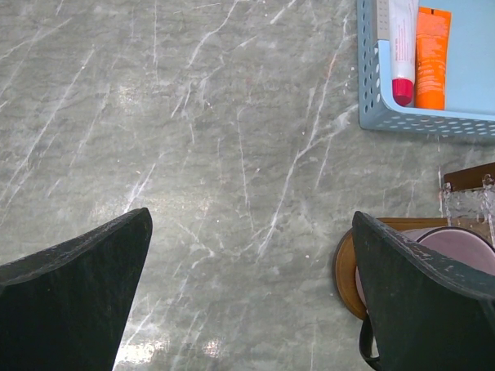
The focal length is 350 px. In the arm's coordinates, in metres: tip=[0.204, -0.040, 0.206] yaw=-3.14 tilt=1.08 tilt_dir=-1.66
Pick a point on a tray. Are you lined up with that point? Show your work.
Tray: pixel (345, 269)
Going straight down, the gripper lands at: (222, 232)
Error right in the image ≈ 0.113 m
Error up in the image ≈ -0.032 m
Image right, in the arm's axes = (cos(yaw), sin(yaw)) = (cos(-3.14), sin(-3.14)) = (-1.000, -0.002)
Image up, in the arm's axes = (-sin(yaw), cos(yaw)) = (0.002, -1.000)
Move = error right × image right + error up × image up = 0.113 × (-1.000, -0.002) + (-0.032) × (0.002, -1.000) = (-0.113, 0.032) m
New position = tip + move = (0.204, -0.040) + (-0.113, 0.032) = (0.091, -0.008) m
Distance to move = √((-0.113)² + 0.032²) = 0.117 m
Lined up (within 0.02 m)? 0.117 ≥ 0.02, so no
